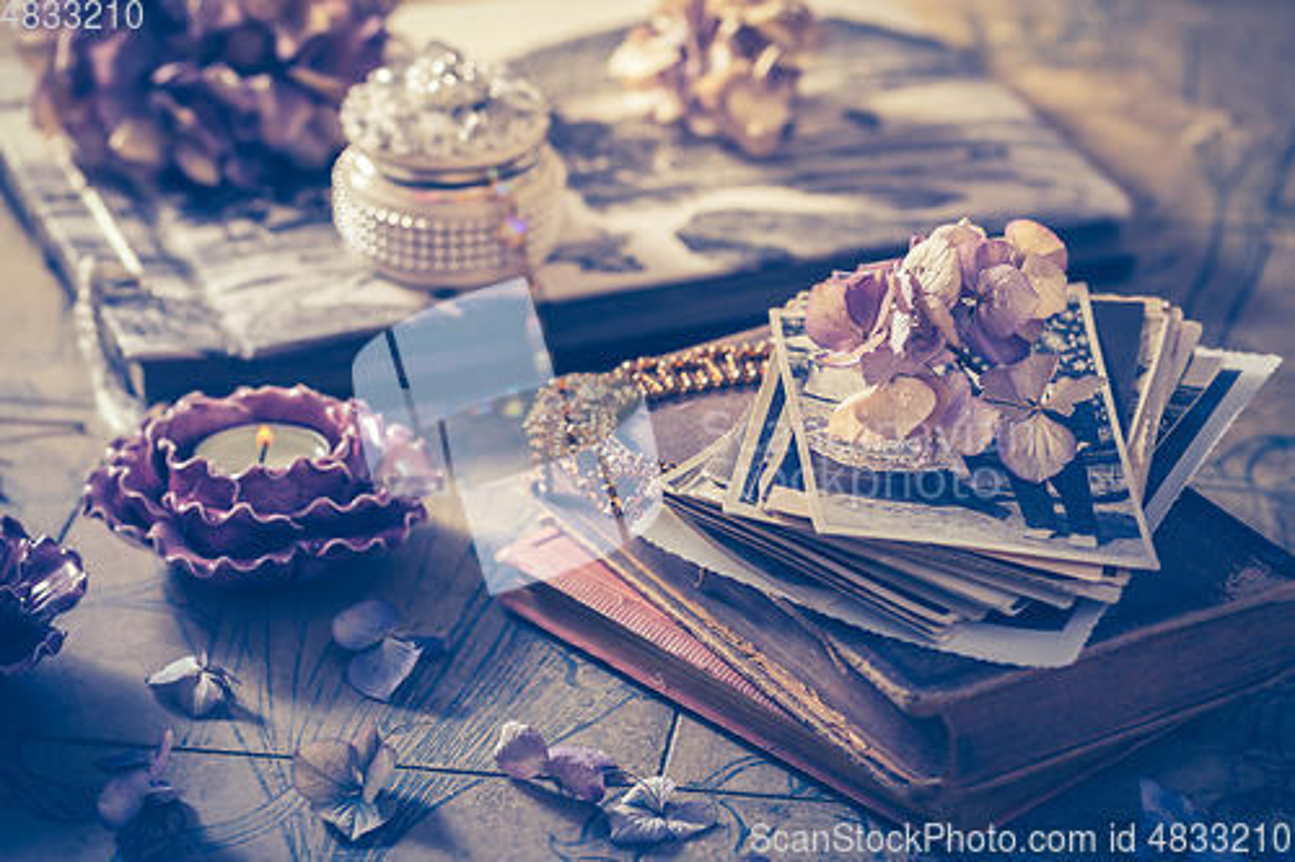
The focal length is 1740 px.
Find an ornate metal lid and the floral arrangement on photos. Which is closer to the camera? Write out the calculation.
Ornate metal lid: at (444, 115), depth ~ 54.1 cm
Floral arrangement on photos: at (954, 350), depth ~ 44.7 cm
Compare the depths: 44.7 < 54.1
Closer: floral arrangement on photos
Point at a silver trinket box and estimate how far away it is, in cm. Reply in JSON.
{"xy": [449, 172], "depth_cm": 54.5}
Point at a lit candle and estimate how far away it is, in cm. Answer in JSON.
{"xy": [262, 446], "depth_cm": 50.4}
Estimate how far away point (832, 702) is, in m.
0.440
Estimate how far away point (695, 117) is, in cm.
68.5
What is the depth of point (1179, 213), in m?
0.709
